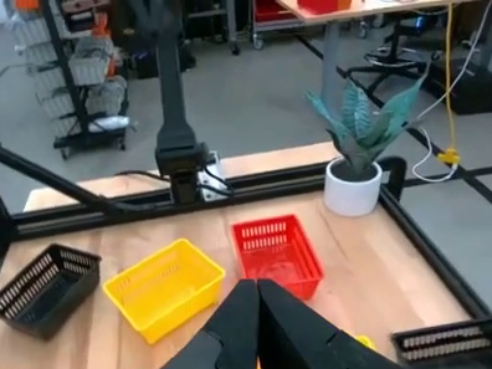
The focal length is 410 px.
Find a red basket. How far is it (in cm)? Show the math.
Position in the image: (278, 259)
Opposite edges: (242, 268), (312, 252)
Apparent span = √((312 - 242)² + (268 - 252)²) = 72 px
Real span ≈ 11.8 cm
Depth = focal length × real span / apparent span = 410 × 11.8 / 72 = 67.2 cm
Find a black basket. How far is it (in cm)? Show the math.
Position in the image: (35, 303)
Opposite edges: (13, 326), (81, 252)
Apparent span = √((81 - 13)² + (326 - 252)²) = 100 px
Real span ≈ 15.2 cm
Depth = focal length × real span / apparent span = 410 × 15.2 / 100 = 62.3 cm
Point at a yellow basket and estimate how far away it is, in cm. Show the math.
Position in the image: (165, 287)
Opposite edges: (125, 315), (210, 260)
Apparent span = √((210 - 125)² + (315 - 260)²) = 101 px
Real span ≈ 15.2 cm
Depth = focal length × real span / apparent span = 410 × 15.2 / 101 = 61.7 cm
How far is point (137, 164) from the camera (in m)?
2.484
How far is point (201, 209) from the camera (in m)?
0.800
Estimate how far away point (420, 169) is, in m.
2.159
